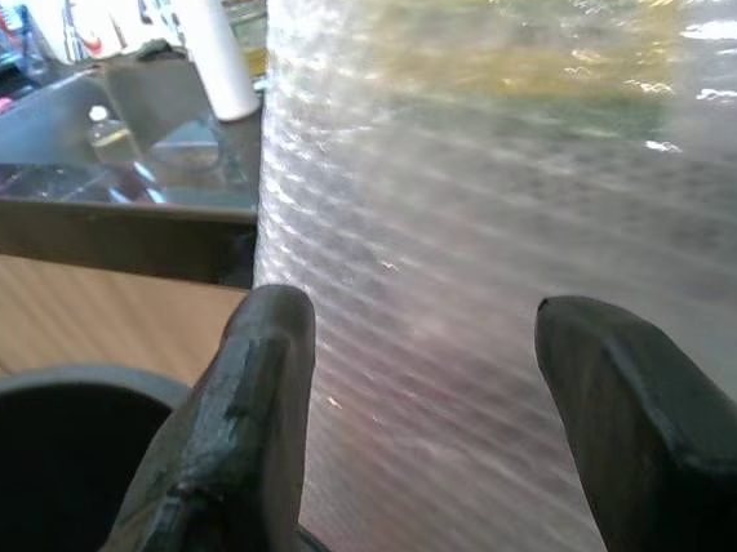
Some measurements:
farther of the spot at pixel (x=16, y=277) and the spot at pixel (x=445, y=295): the spot at pixel (x=16, y=277)
farther of the spot at pixel (x=44, y=292) and the spot at pixel (x=487, y=399): the spot at pixel (x=44, y=292)
distance from camera to the spot at pixel (x=342, y=268): 14.7 cm
viewer distance to the spot at pixel (x=460, y=412): 15.8 cm
true distance the spot at pixel (x=487, y=399) to the spot at pixel (x=44, y=292): 95.9 cm
est. distance the spot at pixel (x=342, y=268) to the spot at pixel (x=16, y=277): 97.7 cm
viewer distance to the spot at pixel (x=340, y=314): 15.3 cm
